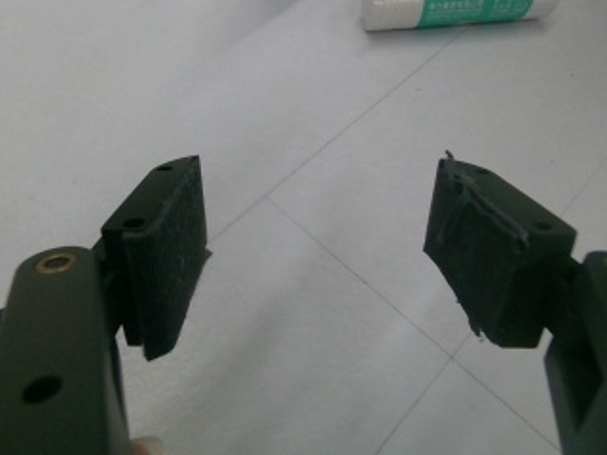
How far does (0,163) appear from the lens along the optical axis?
17.9 centimetres

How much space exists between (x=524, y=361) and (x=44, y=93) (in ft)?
0.785

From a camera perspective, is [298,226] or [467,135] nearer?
[298,226]

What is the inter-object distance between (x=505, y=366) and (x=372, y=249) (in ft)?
0.198

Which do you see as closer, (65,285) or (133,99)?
(65,285)

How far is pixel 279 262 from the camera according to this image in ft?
0.520

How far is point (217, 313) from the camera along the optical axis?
0.487ft

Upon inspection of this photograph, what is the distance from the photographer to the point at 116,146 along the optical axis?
184 mm

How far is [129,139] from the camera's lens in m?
0.186

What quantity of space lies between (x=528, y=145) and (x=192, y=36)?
0.576 ft

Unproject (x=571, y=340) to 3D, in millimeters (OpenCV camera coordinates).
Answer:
(47, 20, 73)

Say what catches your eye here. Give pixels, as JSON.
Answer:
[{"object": "glue stick", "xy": [458, 10]}]

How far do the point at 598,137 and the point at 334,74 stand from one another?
0.406 ft

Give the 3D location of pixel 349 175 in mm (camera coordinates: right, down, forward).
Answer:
(20, -22, 177)

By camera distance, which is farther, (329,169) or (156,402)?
(329,169)

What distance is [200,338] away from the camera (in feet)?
0.474

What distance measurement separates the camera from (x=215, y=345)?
0.143 metres

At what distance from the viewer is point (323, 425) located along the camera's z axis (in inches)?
5.20
